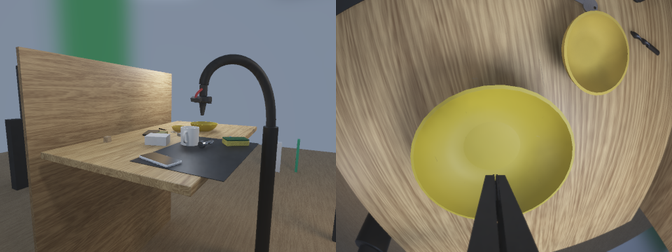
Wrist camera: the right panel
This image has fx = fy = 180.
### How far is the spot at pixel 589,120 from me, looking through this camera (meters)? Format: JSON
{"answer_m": 0.217}

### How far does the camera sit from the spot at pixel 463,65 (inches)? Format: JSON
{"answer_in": 6.7}

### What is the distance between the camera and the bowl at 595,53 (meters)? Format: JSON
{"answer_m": 0.176}

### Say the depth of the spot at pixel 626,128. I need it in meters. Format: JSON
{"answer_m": 0.234}

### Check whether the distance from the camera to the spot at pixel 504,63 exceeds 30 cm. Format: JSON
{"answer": false}

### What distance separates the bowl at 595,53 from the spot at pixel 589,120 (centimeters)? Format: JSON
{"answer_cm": 8.6}

